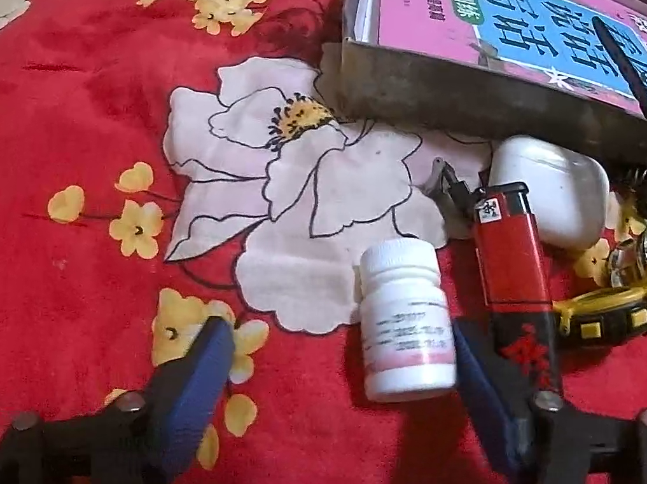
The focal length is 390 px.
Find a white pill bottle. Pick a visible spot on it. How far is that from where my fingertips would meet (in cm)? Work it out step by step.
Where the fingertips would meet: pixel (340, 323), depth ≈ 13.1 cm
White pill bottle: pixel (406, 317), depth ≈ 10.6 cm
Ahead = object depth − fingertip depth = 10.6 − 13.1 = -2.5 cm
Right of the fingertips ≈ 1.8 cm
Down from the fingertips ≈ -0.8 cm
Total distance = √(ahead² + right² + down²) = √((-2.5)² + 1.8² + (-0.8)²) = 3.2 cm
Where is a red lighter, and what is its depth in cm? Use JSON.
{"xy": [514, 279], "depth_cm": 11.9}
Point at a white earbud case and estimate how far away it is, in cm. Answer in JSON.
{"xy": [549, 197], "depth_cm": 14.4}
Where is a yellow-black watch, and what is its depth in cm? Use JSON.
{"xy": [607, 321], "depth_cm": 10.3}
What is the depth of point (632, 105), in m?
0.18
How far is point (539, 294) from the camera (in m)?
0.12
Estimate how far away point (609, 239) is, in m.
0.15
